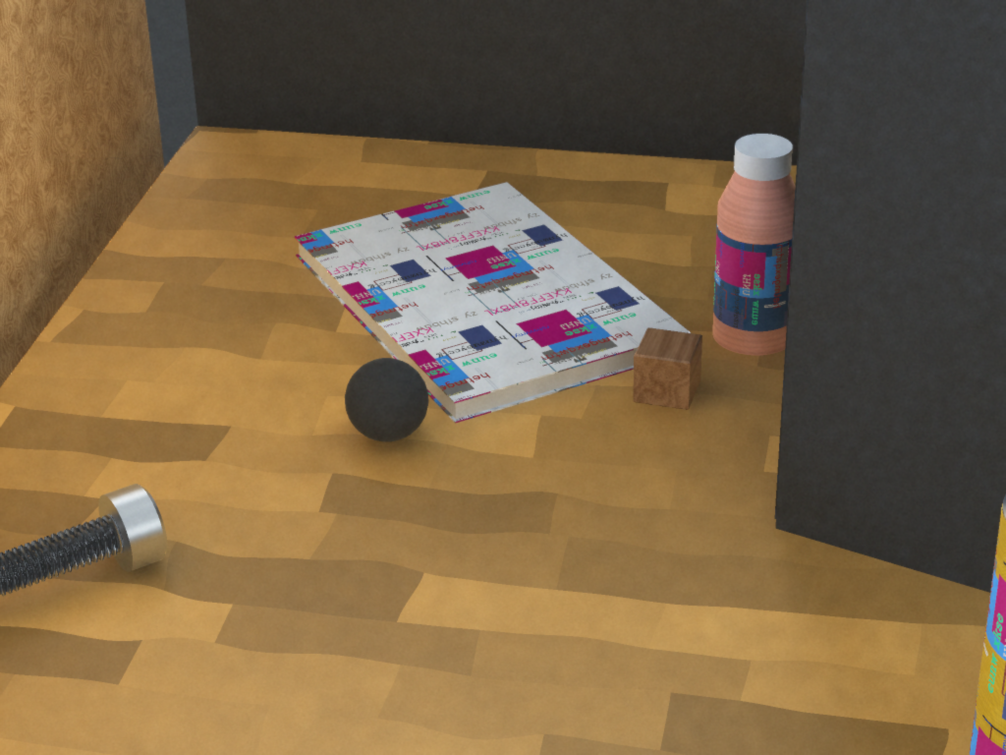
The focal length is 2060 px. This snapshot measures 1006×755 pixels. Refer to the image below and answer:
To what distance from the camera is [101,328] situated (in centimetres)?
116.1

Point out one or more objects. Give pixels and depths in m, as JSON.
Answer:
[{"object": "block", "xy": [667, 368], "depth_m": 1.067}, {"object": "ball", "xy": [386, 399], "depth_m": 1.030}]

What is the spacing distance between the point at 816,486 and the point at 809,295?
0.100m

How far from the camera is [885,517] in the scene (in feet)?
3.121

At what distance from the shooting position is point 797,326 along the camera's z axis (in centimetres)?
92.6

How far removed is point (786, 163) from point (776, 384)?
0.117m

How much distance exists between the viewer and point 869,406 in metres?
0.926

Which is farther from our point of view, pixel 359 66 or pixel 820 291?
pixel 359 66

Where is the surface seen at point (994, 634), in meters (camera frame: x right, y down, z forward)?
(0.189, 0.099, 0.794)

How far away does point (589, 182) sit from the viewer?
1.306m

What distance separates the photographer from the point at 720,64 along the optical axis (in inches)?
52.36

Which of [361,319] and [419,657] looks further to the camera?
[361,319]

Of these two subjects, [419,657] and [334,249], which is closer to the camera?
[419,657]

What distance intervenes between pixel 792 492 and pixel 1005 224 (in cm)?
18.3

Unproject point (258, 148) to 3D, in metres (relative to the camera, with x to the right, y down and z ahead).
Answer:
(-0.161, -0.150, 1.357)

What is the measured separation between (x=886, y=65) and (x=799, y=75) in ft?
1.597

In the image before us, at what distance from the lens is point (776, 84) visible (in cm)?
133.0

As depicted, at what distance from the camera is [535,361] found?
3.598ft
